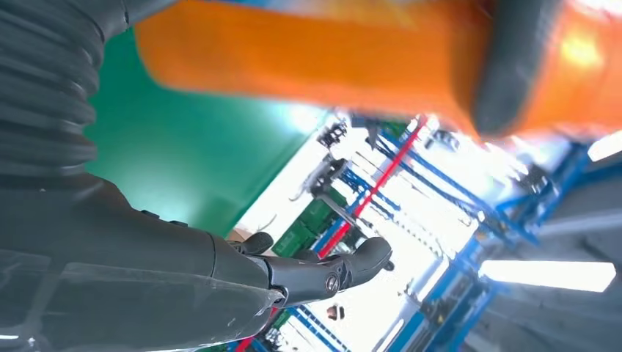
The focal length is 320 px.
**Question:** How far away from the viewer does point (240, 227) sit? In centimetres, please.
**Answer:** 85.5 centimeters

